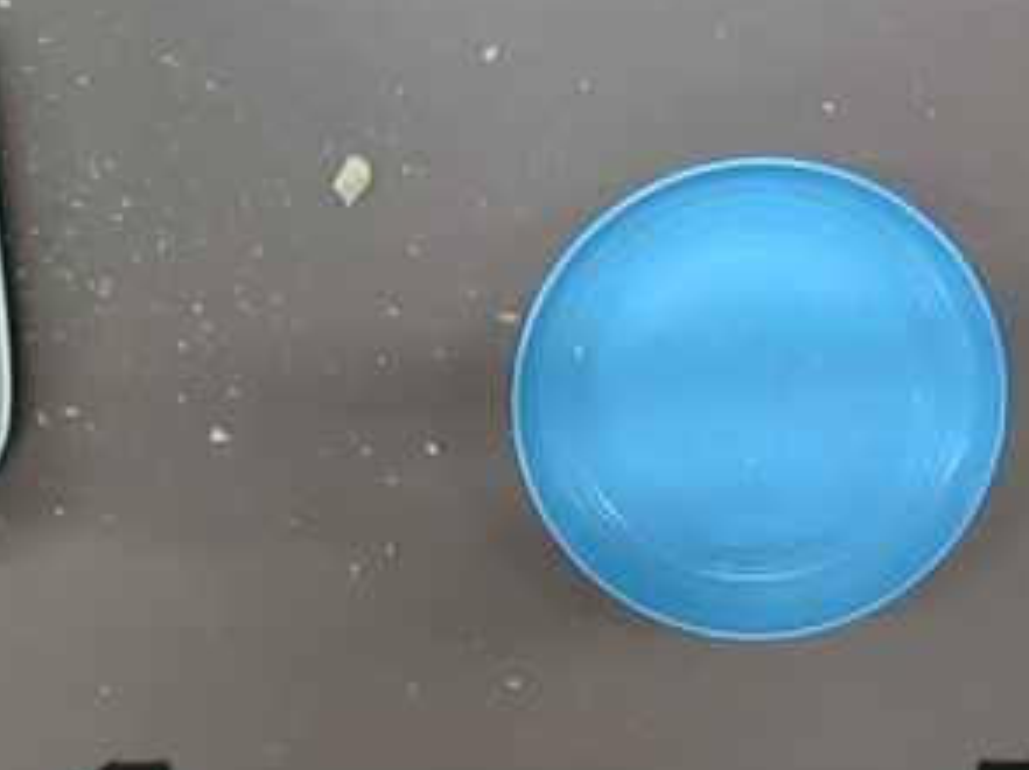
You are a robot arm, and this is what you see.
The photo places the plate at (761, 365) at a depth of 22.0 inches.
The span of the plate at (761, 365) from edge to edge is 7.8 inches.
